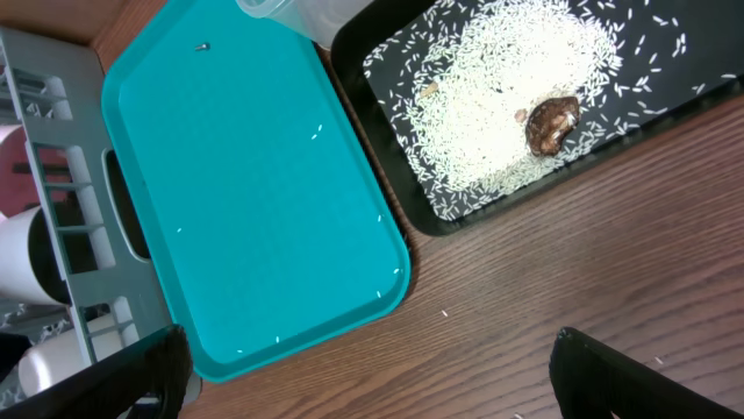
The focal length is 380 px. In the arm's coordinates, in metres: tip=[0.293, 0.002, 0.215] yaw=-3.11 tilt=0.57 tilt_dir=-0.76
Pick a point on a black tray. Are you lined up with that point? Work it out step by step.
Black tray: pixel (712, 19)
Going straight down, the gripper lands at: (486, 244)
Error right in the image ~ 0.134 m
Error up in the image ~ 0.148 m
Image right, in the arm's axes = (cos(yaw), sin(yaw)) = (cos(-3.11), sin(-3.11)) = (-1.000, -0.032)
Image up, in the arm's axes = (-sin(yaw), cos(yaw)) = (0.032, -1.000)
Move = error right * image right + error up * image up = 0.134 * (-1.000, -0.032) + 0.148 * (0.032, -1.000) = (-0.129, -0.152) m
New position = tip + move = (0.293, 0.002) + (-0.129, -0.152) = (0.164, -0.150) m
Length of the move = sqrt((-0.129)**2 + (-0.152)**2) = 0.199 m
Lined up (within 0.02 m)? 0.199 >= 0.02, so no
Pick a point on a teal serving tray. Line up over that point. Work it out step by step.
Teal serving tray: pixel (280, 251)
Going straight down, the gripper lands at: (486, 244)
Error right in the image ~ -0.202 m
Error up in the image ~ -0.020 m
Image right, in the arm's axes = (cos(yaw), sin(yaw)) = (cos(-3.11), sin(-3.11)) = (-1.000, -0.032)
Image up, in the arm's axes = (-sin(yaw), cos(yaw)) = (0.032, -1.000)
Move = error right * image right + error up * image up = -0.202 * (-1.000, -0.032) + (-0.020) * (0.032, -1.000) = (0.201, 0.026) m
New position = tip + move = (0.293, 0.002) + (0.201, 0.026) = (0.494, 0.028) m
Length of the move = sqrt(0.201**2 + 0.026**2) = 0.203 m
Already lined up (within 0.02 m)? 0.203 >= 0.02, so no
